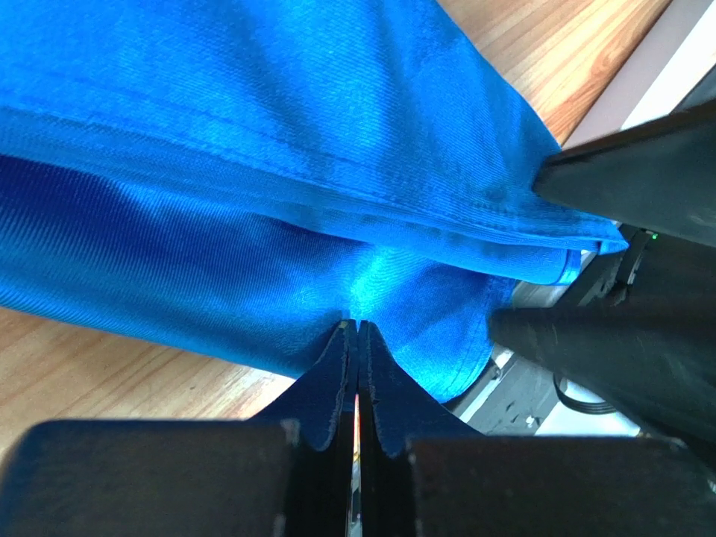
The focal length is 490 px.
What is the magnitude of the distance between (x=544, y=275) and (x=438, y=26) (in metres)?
0.073

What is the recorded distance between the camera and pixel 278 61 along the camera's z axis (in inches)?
3.45

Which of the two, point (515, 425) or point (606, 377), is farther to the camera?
point (515, 425)

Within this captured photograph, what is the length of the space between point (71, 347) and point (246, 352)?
0.126ft

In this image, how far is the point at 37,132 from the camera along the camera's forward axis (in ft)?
0.225

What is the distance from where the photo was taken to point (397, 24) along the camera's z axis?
0.107m

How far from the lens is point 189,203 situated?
0.334 ft

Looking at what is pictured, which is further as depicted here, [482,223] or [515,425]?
[515,425]

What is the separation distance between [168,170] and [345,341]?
62 millimetres

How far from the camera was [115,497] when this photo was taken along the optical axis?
3.0 centimetres

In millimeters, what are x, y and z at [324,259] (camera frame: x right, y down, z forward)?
(-9, -2, 132)

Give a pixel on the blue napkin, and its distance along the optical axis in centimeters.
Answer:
(212, 134), 7.9 centimeters

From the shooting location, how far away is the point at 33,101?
6.6cm

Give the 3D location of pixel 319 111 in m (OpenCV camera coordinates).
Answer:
(-0.007, -0.030, 0.092)

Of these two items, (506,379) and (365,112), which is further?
(506,379)

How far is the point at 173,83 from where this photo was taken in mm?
77

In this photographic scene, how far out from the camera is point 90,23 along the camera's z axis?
71 mm
